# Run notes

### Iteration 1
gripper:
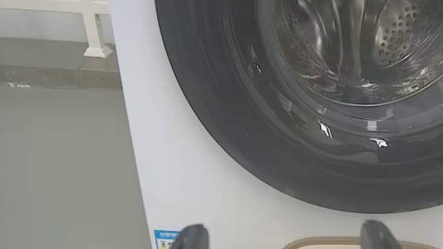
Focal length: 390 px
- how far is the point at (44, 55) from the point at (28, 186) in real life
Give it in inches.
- Approximately 19.5 inches.
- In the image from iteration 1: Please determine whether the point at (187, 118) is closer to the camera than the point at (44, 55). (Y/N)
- Y.
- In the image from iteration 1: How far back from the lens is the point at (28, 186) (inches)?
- Approximately 33.1 inches.

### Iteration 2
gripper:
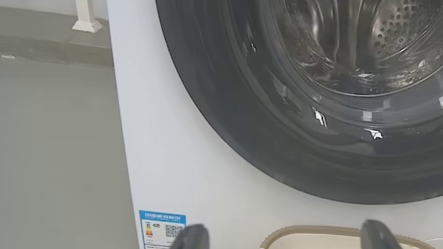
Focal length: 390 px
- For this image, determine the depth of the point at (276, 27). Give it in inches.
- Approximately 16.4 inches.

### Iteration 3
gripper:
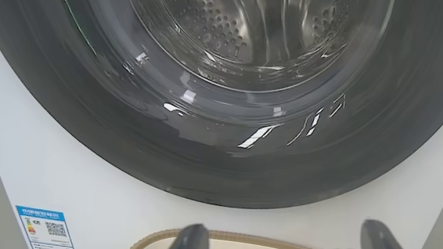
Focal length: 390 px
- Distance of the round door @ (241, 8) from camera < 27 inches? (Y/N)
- Y.
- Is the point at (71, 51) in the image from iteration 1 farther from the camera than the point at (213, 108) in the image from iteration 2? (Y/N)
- Y.

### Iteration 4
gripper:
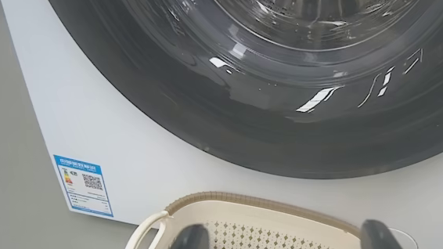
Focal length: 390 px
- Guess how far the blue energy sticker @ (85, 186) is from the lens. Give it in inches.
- Approximately 22.1 inches.
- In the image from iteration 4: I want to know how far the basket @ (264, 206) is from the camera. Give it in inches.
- Approximately 19.3 inches.
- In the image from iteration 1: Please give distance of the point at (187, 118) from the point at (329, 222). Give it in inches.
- Approximately 9.5 inches.
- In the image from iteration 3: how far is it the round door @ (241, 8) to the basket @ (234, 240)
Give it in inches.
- Approximately 11.5 inches.
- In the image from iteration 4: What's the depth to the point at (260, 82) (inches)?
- Approximately 15.6 inches.
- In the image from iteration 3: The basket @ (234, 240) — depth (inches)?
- Approximately 20.3 inches.
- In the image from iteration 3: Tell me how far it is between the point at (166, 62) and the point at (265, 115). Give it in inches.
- Approximately 4.8 inches.
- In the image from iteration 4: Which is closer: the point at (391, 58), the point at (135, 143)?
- The point at (391, 58).
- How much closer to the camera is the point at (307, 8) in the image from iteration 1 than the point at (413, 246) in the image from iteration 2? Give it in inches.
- 3.1 inches.
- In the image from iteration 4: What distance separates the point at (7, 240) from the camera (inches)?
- Approximately 23.0 inches.
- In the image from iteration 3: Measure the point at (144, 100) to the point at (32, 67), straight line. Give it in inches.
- Approximately 4.1 inches.
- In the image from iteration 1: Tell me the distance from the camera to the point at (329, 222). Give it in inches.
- Approximately 20.3 inches.
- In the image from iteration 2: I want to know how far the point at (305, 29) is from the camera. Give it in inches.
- Approximately 17.4 inches.
